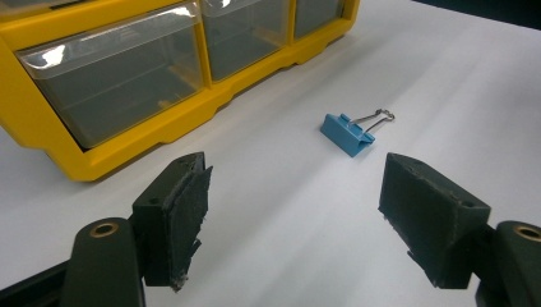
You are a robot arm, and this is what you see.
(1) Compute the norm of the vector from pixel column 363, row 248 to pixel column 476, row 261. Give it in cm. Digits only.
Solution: 13.7
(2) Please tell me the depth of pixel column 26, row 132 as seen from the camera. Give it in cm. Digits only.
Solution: 16.3
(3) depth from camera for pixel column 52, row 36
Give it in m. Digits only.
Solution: 0.152
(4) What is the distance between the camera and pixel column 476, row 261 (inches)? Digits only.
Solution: 2.5
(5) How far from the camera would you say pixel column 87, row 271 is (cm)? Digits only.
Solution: 5.4
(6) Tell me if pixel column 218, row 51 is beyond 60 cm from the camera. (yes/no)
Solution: no
